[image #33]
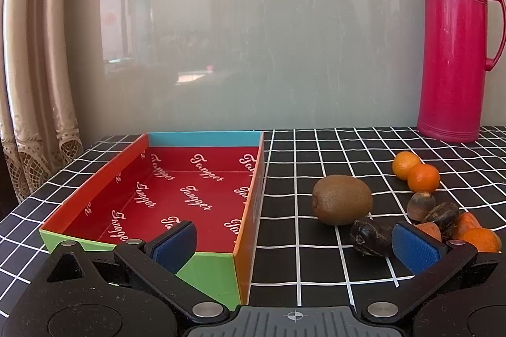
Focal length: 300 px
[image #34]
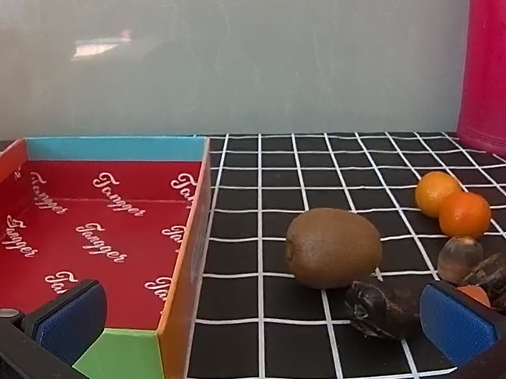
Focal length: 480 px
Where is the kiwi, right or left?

right

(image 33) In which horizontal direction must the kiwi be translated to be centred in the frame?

left

